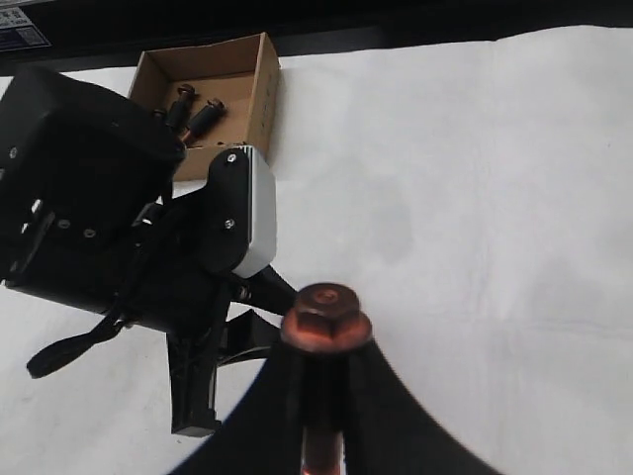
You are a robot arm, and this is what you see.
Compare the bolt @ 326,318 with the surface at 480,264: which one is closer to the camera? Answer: The bolt @ 326,318
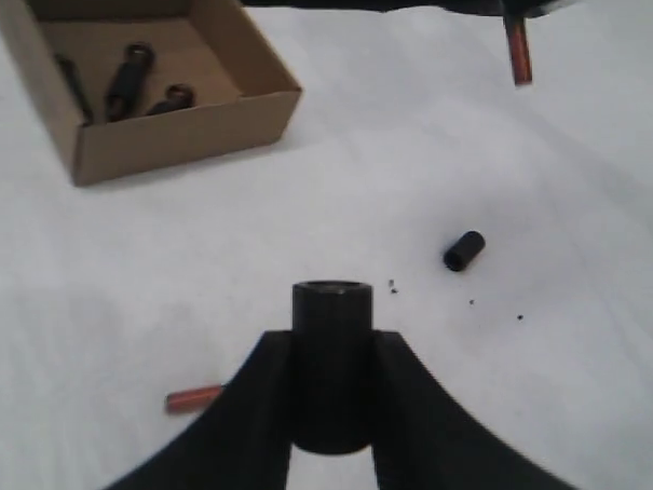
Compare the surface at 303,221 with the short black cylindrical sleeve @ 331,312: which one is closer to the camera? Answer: The short black cylindrical sleeve @ 331,312
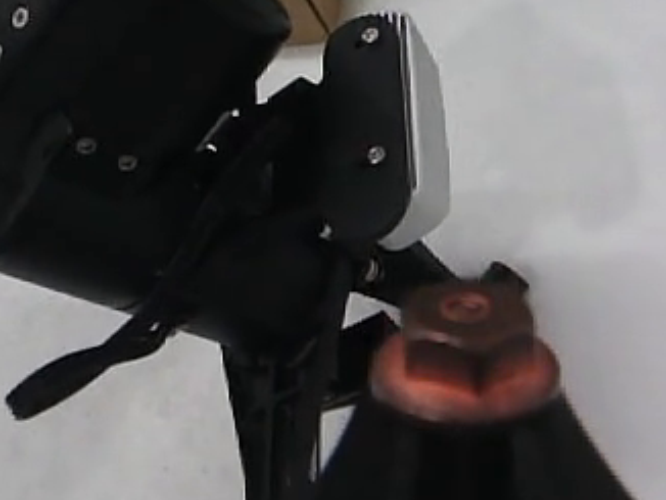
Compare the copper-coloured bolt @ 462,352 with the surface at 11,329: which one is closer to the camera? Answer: The copper-coloured bolt @ 462,352
